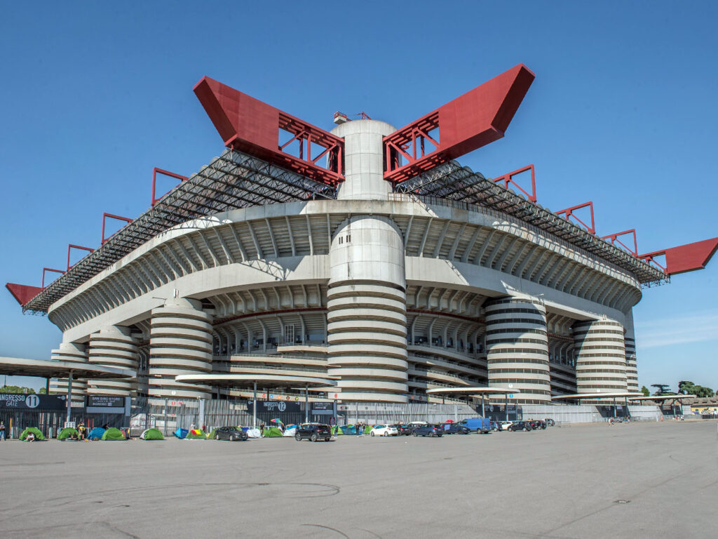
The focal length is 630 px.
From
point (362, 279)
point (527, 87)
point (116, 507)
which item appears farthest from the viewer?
point (362, 279)

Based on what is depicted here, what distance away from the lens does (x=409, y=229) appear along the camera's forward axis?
2413 inches

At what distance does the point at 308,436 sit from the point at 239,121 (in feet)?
80.8

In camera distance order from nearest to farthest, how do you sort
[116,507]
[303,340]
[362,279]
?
[116,507] → [362,279] → [303,340]

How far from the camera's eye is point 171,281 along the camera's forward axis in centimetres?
7112

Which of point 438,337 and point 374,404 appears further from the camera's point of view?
point 438,337

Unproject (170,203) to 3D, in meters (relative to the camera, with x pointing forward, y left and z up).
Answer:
(61.31, 18.42, 6.48)

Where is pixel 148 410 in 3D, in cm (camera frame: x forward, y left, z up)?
(5484, 1844, -1230)

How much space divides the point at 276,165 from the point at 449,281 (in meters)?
21.4

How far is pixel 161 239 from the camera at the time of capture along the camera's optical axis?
6769 cm

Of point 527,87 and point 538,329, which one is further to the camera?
point 538,329

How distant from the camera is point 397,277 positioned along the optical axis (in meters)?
59.6

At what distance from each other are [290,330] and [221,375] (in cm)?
2325

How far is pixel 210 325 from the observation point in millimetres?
71312

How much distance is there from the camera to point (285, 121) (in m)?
55.4

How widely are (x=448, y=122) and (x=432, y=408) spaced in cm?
2686

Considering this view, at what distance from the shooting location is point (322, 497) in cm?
1456

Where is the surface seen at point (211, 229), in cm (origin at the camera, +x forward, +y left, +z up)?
(6350, 1496, 401)

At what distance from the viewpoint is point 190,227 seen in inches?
2552

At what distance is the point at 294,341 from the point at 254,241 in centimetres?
1320

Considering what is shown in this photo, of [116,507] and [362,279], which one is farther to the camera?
[362,279]

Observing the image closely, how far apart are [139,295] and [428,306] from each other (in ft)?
120

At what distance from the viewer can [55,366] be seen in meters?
45.2
